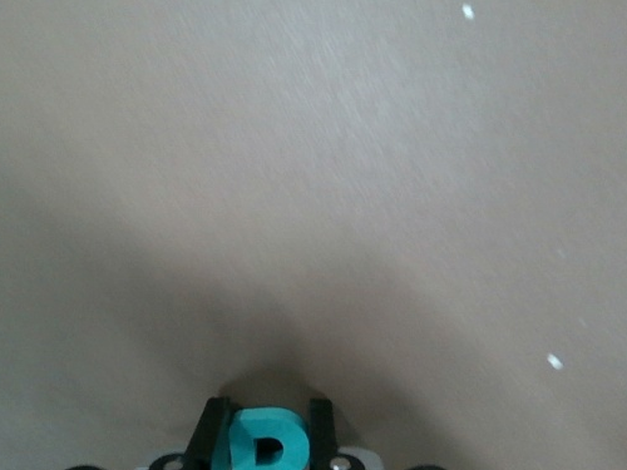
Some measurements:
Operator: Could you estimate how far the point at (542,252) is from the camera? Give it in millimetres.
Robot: ~153 millimetres
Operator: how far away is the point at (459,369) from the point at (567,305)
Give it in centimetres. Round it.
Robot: ~4 centimetres
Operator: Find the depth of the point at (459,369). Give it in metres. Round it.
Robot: ~0.16 metres
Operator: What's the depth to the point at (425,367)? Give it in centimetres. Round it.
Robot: ~16 centimetres
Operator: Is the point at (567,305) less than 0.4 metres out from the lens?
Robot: yes
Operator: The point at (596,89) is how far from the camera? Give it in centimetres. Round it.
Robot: ~15 centimetres
